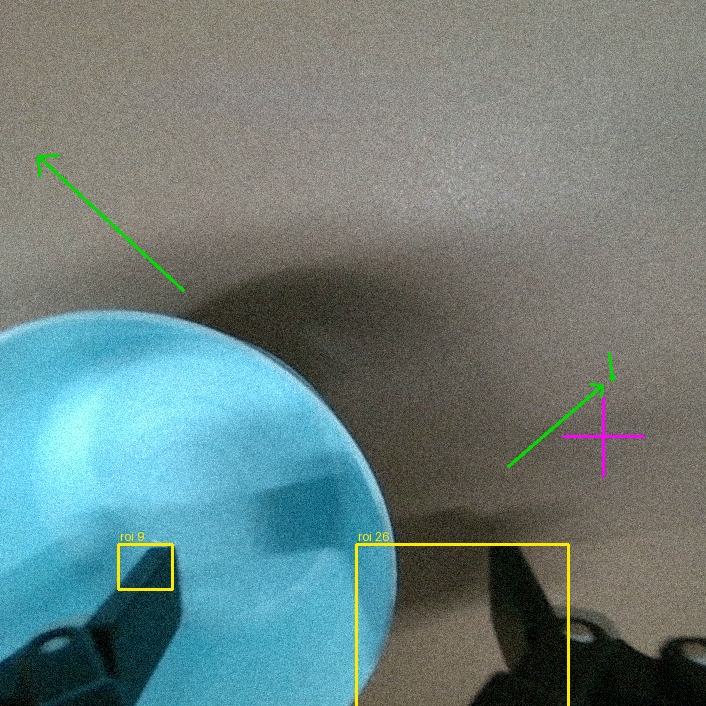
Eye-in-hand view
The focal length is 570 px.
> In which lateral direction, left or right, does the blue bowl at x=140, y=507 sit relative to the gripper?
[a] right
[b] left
b
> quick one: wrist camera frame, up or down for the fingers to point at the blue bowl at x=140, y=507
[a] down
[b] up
b
